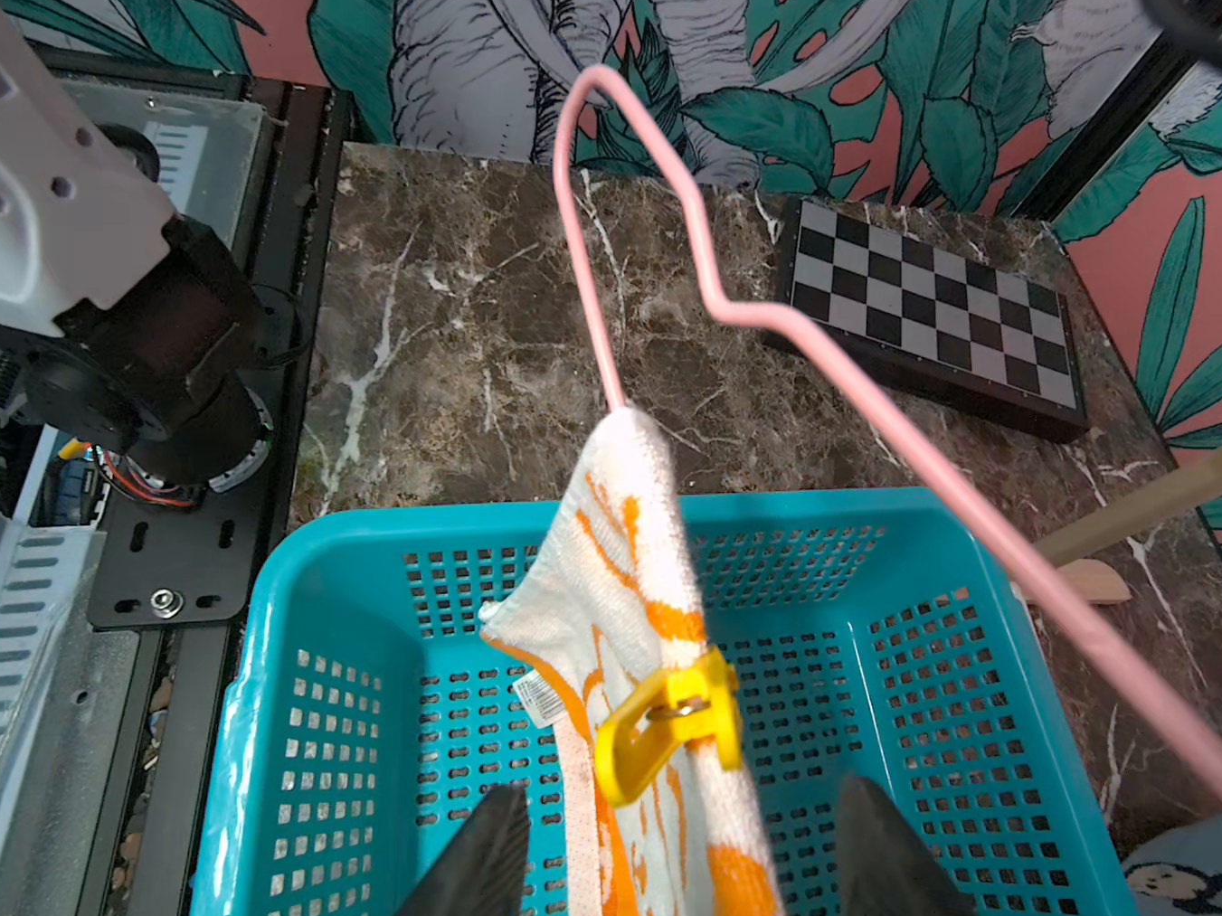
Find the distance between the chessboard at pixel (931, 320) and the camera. About 0.506 metres.
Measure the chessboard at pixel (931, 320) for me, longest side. About 0.275 metres.
